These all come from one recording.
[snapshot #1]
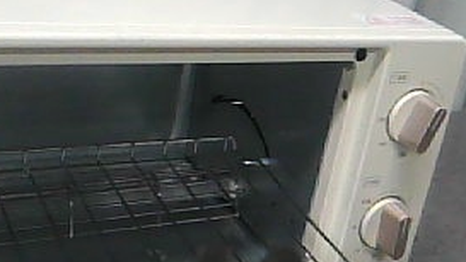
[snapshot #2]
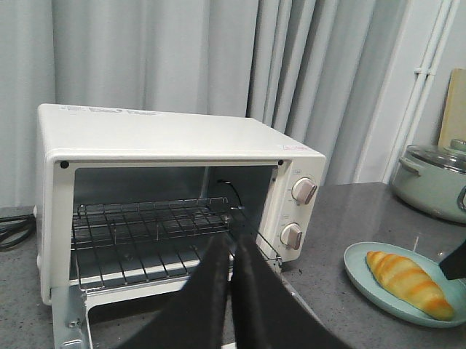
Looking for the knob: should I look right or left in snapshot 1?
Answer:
right
